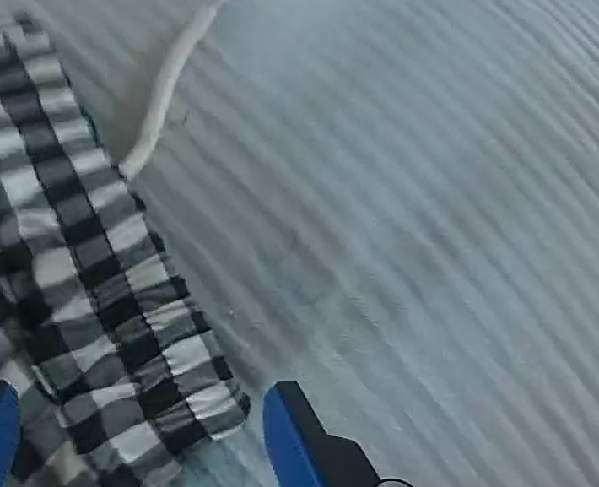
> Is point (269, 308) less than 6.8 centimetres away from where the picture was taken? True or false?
False.
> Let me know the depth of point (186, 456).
Approximately 12.5 centimetres.
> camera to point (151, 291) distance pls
Approximately 13.3 centimetres.
